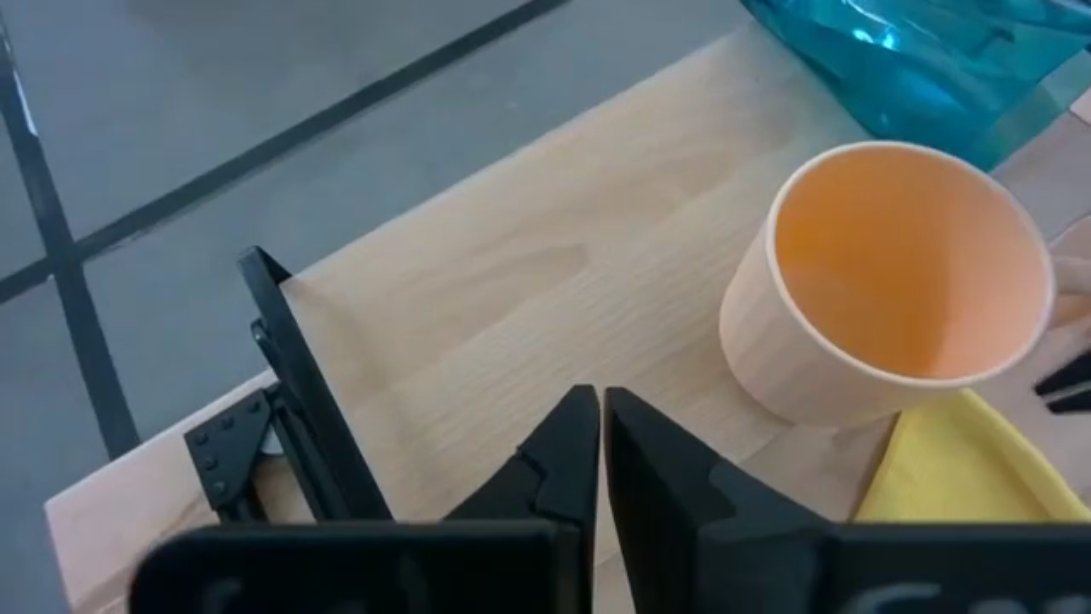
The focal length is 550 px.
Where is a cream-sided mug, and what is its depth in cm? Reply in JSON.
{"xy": [888, 307], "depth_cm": 24.0}
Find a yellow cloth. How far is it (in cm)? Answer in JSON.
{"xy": [964, 471], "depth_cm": 35.1}
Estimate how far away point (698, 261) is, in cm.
27.1
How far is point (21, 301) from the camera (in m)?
1.36
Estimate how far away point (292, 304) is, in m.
0.28
